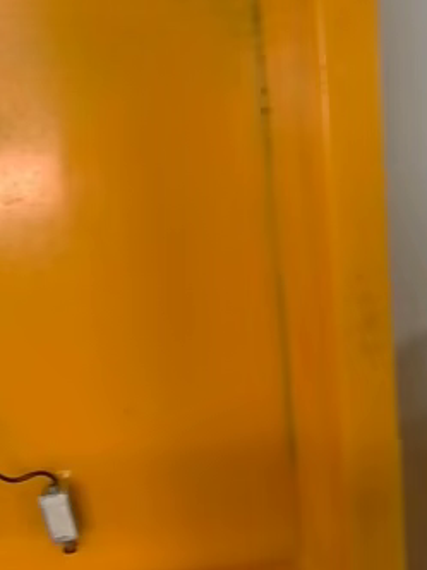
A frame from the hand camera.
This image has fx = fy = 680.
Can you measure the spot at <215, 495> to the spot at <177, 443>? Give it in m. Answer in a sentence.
Going straight from the spot at <215, 495> to the spot at <177, 443> covers 0.026 metres.
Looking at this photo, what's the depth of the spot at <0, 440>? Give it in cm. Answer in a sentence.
The distance between the lens and the spot at <0, 440> is 24.9 centimetres.
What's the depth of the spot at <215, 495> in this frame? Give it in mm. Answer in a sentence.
The spot at <215, 495> has a depth from the camera of 257 millimetres.
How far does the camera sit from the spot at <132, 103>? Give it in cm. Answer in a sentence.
Relative to the camera, the spot at <132, 103> sits at a depth of 23.8 centimetres.
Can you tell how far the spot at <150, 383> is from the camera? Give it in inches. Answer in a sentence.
The camera is separated from the spot at <150, 383> by 9.8 inches.
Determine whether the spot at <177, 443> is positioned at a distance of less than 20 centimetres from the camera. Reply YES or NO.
NO
